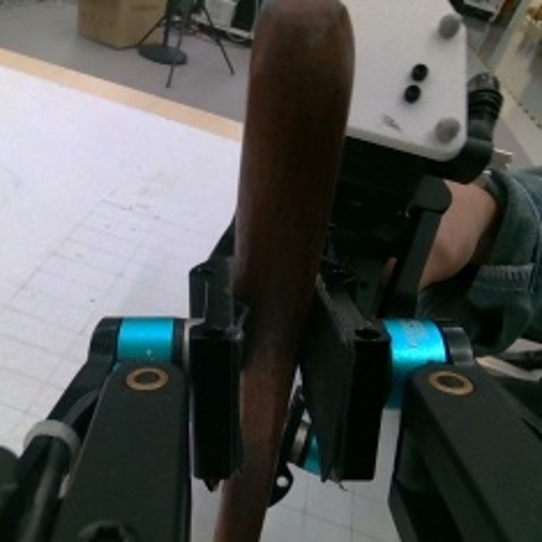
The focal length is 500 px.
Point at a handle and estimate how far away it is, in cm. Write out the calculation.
Pixel: (284, 231)
Edge pixels: (233, 272), (315, 280)
Size in pixels = sqrt((315 - 233)^2 + (280 - 272)^2) = 82 px
True size ≈ 1.4 cm
Depth = focal length * true size / size in pixels = 500 * 1.4 / 82 = 8.5 cm
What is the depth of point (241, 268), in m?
0.087
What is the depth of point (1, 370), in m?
0.260
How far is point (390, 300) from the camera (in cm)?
16.9
